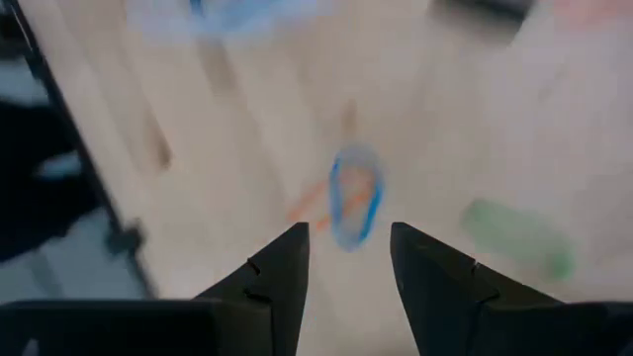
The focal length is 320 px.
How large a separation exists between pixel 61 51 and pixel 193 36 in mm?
152

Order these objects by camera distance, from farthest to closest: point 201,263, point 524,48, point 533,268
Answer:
point 201,263, point 533,268, point 524,48

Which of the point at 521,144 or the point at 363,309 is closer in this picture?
the point at 521,144

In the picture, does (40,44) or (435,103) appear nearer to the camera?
(435,103)

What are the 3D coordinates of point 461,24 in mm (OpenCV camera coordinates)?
(94, -102, 208)

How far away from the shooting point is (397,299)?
26.1cm

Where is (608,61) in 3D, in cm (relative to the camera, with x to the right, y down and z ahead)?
(17.4, -7.1, 19.0)

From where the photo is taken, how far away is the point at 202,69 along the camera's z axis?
0.882 feet

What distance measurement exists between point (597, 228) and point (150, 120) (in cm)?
36.1

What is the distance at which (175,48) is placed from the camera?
27.2 cm

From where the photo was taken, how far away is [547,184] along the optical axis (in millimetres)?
212

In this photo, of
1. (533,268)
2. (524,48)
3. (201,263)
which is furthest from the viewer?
(201,263)

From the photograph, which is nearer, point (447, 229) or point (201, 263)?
point (447, 229)

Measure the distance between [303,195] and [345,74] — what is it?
0.330 feet

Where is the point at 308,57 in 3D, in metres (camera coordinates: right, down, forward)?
(-0.007, -0.093, 0.241)

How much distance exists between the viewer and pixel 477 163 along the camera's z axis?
22.2 centimetres

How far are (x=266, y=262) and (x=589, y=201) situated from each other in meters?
0.23

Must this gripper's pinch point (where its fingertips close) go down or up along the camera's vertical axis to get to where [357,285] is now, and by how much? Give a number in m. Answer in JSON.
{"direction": "down", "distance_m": 0.069}

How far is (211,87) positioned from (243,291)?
0.800 ft

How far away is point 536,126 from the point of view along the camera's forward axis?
20.7cm

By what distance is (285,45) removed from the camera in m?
0.24

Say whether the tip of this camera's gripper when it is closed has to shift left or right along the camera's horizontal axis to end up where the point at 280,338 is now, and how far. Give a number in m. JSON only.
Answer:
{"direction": "left", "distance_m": 0.018}

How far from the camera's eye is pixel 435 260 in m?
0.07

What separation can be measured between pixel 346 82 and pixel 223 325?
0.22 m

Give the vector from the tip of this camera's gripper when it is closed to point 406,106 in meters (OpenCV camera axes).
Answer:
(0.053, -0.071, 0.119)

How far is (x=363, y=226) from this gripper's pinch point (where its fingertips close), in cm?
15.1

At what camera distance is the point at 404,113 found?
23.0 centimetres
